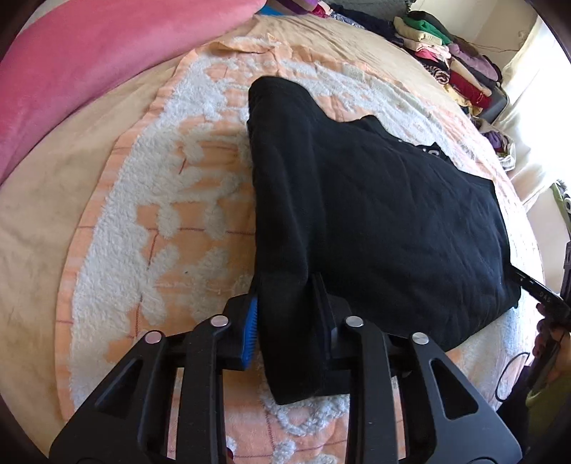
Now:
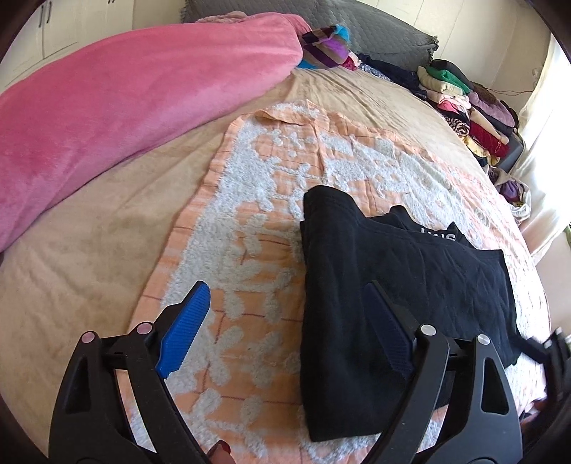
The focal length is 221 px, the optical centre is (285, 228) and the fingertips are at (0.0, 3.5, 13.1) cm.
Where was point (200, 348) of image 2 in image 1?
[131, 278]
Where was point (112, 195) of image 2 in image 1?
[61, 141]
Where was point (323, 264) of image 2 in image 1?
[269, 153]
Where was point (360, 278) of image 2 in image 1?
[320, 175]
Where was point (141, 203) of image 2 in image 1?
[85, 140]
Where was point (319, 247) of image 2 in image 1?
[264, 135]
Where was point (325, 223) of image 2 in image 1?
[272, 111]
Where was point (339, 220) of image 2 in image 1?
[290, 109]
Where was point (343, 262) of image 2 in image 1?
[297, 152]
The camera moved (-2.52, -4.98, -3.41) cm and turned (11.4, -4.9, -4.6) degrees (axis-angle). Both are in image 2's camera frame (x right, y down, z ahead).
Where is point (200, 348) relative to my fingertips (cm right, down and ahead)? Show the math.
Same point in image 1: (131, 278)
Lens distortion: too large to triangulate
Depth by eye ≈ 15.0 cm
Right of the camera ≈ -6.9 cm
Down from the camera ≈ 9.8 cm
From the fingertips = (right, down, depth) - fingertips = (-6.9, 9.8, 15.0) - (0.0, 3.5, 13.1) = (-6.9, 6.3, 1.9) cm
Between the fingers? no
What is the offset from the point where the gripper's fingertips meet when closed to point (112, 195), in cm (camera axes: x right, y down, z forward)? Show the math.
Same point in image 1: (61, 141)
Lens distortion: too large to triangulate
Depth by eye ≈ 21.6 cm
Right of the camera ≈ -22.1 cm
Down from the camera ≈ -4.2 cm
From the fingertips = (right, down, depth) - fingertips = (-22.1, -4.2, 21.6) - (0.0, 3.5, 13.1) = (-22.1, -7.7, 8.5) cm
Between the fingers? no
